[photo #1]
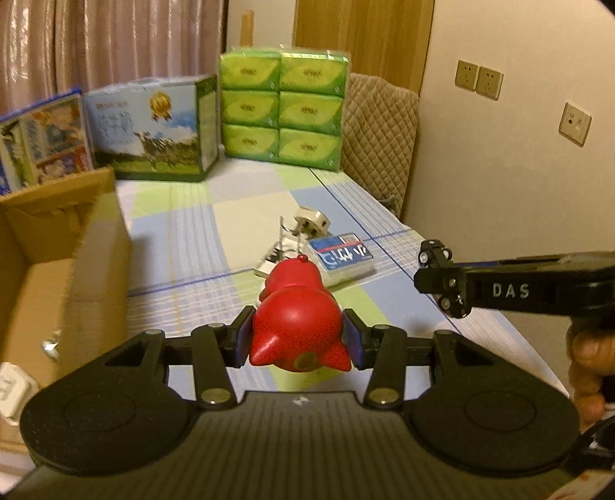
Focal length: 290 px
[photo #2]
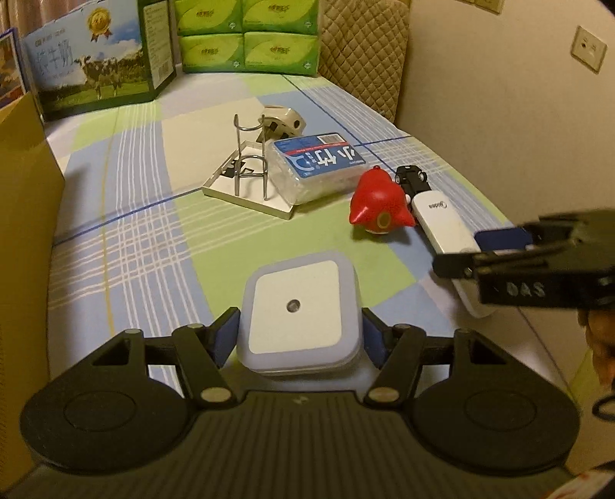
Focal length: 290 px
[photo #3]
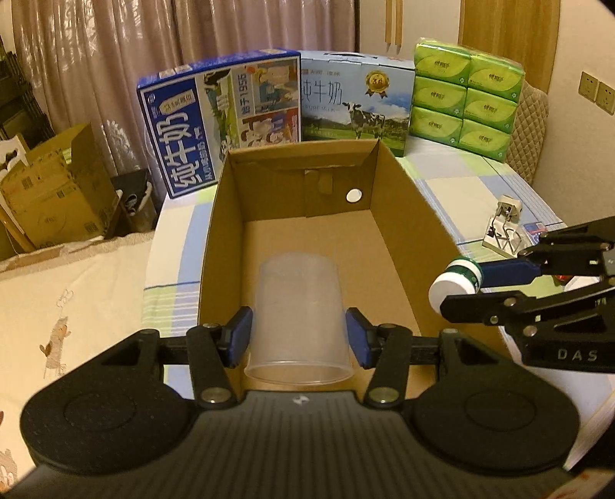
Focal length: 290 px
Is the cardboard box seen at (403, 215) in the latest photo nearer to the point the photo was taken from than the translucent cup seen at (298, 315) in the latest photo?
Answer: No
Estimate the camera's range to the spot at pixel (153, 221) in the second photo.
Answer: 23.0 centimetres
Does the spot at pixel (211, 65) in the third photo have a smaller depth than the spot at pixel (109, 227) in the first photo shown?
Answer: No
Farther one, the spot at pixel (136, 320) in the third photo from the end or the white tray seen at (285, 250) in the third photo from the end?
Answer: The white tray seen at (285, 250) in the third photo from the end
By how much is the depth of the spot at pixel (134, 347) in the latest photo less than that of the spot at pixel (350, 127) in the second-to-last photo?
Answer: 27.1 centimetres
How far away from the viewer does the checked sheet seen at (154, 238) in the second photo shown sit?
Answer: 21.8 centimetres
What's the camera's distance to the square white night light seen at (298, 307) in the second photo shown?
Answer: 13.4 centimetres
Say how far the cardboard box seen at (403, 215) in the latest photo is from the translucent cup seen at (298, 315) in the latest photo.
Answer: 23.8 centimetres
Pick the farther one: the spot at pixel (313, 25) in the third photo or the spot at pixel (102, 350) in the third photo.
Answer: The spot at pixel (313, 25) in the third photo
